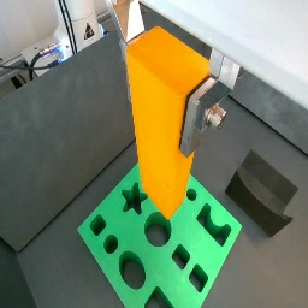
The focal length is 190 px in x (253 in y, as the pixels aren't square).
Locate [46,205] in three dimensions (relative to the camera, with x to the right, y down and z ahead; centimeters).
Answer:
(-22.9, 8.2, 41.2)

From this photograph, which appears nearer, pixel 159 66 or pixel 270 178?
pixel 159 66

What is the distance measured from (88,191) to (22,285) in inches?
7.24

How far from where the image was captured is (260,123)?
1.881 ft

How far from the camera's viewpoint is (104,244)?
357mm

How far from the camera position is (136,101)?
0.504 ft

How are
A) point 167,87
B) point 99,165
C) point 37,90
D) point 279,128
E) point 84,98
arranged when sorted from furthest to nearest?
point 279,128 > point 99,165 > point 84,98 > point 37,90 > point 167,87

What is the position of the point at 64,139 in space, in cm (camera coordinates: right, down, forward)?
(-19.2, -2.7, 41.9)

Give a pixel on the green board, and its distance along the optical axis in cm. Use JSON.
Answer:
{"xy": [121, 247], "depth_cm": 35.4}

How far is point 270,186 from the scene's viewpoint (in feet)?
1.50

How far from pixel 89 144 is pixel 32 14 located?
1.812 feet

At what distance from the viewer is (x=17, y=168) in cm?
37.0

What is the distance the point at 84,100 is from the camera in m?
0.43

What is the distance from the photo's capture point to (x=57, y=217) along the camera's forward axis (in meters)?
0.43

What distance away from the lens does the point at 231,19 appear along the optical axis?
0.07m

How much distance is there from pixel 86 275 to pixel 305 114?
701 mm

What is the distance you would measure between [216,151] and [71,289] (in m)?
0.42

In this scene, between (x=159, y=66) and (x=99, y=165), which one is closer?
(x=159, y=66)
